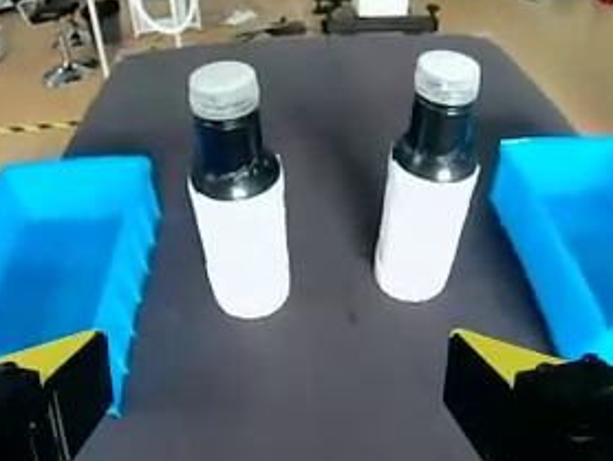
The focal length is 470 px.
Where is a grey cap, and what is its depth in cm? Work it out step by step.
Pixel: (223, 89)
Edges: (188, 91), (259, 91)
Apparent size = 259 - 188 = 71 px
Actual size: about 4.0 cm
Depth = focal length * actual size / apparent size = 470 * 4.0 / 71 = 26.5 cm
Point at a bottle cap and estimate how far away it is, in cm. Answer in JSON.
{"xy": [448, 78], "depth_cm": 26.0}
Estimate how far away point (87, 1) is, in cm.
215.4
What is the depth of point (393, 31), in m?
2.531
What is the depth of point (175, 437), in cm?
28.1
